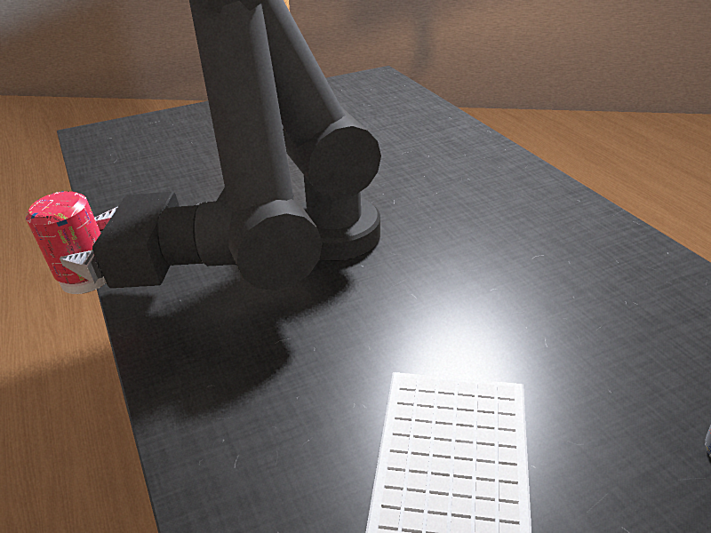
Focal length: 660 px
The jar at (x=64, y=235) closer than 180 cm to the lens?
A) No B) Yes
B)
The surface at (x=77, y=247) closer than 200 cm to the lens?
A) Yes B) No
A)
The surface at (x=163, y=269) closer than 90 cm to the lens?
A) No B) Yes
B)
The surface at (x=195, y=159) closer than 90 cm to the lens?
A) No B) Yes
A)
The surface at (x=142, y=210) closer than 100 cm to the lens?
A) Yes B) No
A)
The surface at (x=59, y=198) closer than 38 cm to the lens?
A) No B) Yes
A)
